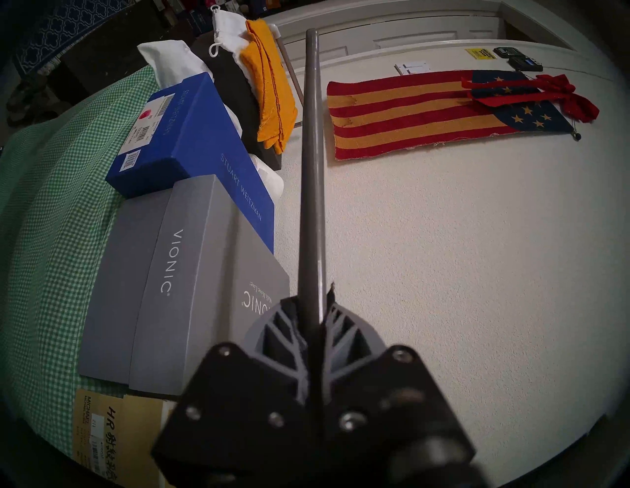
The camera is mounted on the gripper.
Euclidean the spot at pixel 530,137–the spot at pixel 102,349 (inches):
35.8
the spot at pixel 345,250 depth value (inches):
20.0
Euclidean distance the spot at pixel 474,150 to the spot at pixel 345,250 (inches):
16.6
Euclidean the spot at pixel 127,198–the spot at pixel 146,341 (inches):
6.4
